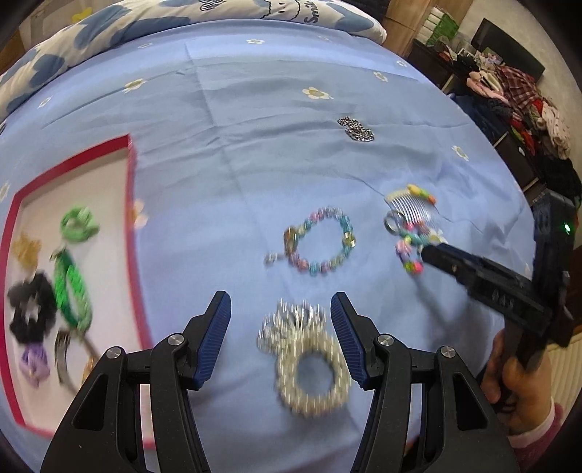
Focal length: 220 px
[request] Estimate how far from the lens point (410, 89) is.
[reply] Estimated at 451 mm.
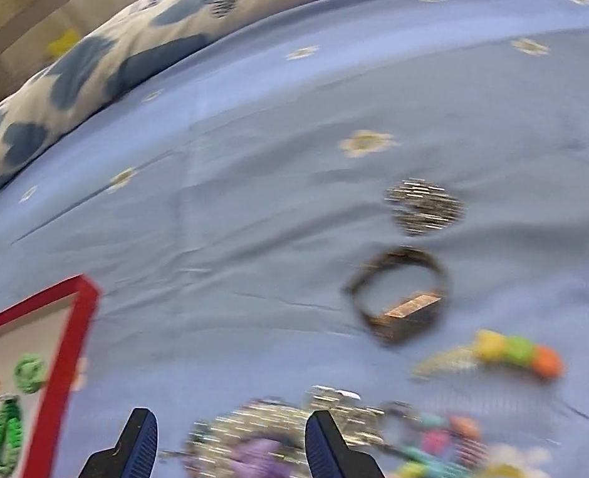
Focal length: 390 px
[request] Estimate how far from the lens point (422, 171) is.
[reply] Estimated at 298 mm.
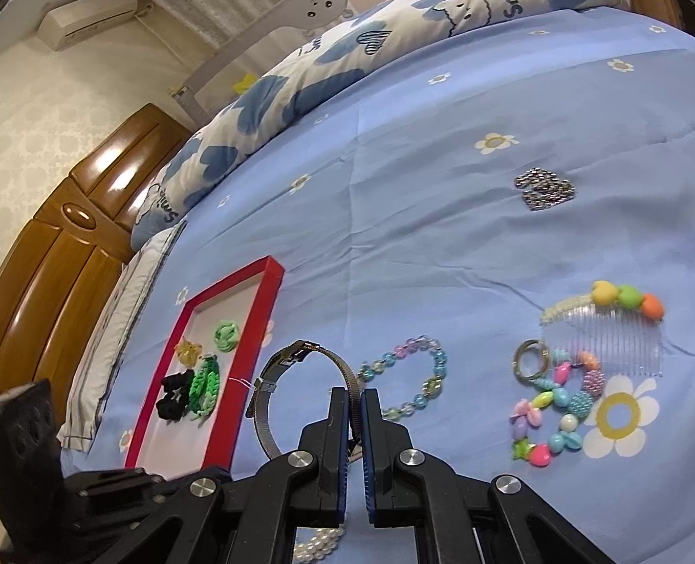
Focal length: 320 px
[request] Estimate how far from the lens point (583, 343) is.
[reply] Estimated at 135 mm.
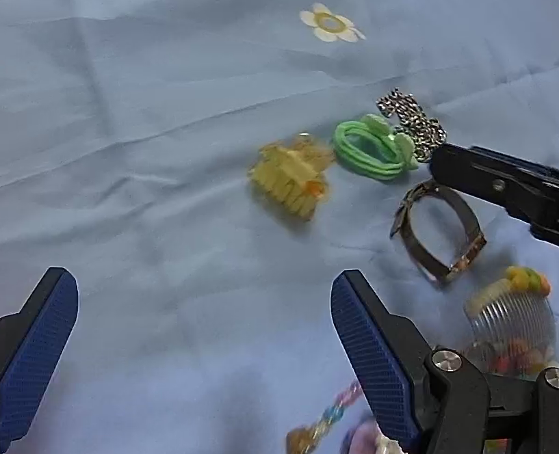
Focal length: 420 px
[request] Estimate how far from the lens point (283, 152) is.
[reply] Estimated at 207 mm.
